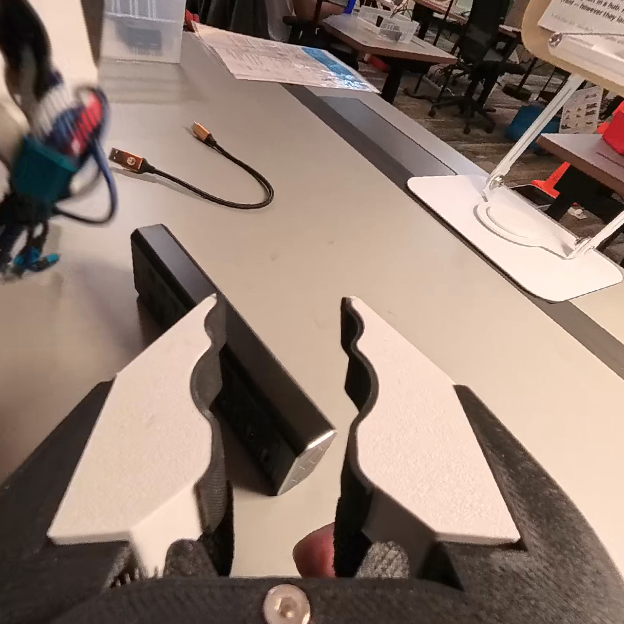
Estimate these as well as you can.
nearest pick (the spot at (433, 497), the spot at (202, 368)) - the spot at (433, 497)
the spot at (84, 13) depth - 18.6 centimetres
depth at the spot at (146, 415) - 8.1 centimetres
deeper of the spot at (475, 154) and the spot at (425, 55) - the spot at (475, 154)
